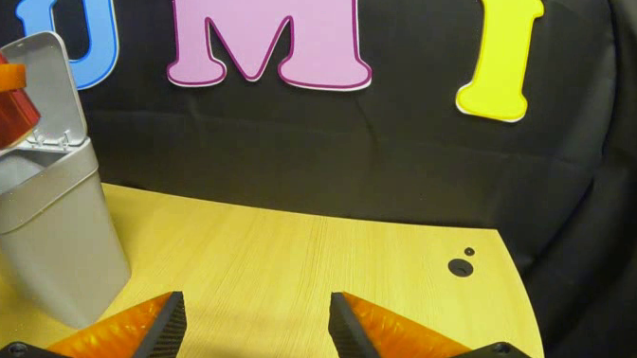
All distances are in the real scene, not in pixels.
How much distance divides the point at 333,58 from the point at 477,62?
0.24 metres

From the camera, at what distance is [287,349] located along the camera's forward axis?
0.38 meters

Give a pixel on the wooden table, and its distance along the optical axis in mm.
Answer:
(282, 284), 495 mm

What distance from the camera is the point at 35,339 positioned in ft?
0.86

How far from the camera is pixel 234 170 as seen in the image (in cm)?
61.7

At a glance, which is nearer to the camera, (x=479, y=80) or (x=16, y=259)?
(x=16, y=259)

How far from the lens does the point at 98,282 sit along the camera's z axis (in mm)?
359

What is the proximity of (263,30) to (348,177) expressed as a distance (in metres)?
0.34

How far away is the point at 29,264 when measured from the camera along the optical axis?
22.5cm

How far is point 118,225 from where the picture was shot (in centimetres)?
58.7

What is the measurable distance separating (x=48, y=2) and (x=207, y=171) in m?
0.63

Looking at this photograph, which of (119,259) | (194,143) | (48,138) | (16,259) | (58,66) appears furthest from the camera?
(194,143)

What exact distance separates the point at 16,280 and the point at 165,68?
1.619 feet

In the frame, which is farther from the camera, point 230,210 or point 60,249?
point 230,210

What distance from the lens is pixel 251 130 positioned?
552 mm

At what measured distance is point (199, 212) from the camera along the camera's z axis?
661 mm

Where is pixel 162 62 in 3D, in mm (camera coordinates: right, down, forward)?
(-281, -252, 475)

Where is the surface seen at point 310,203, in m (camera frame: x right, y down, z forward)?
(-0.016, 0.059, 0.652)
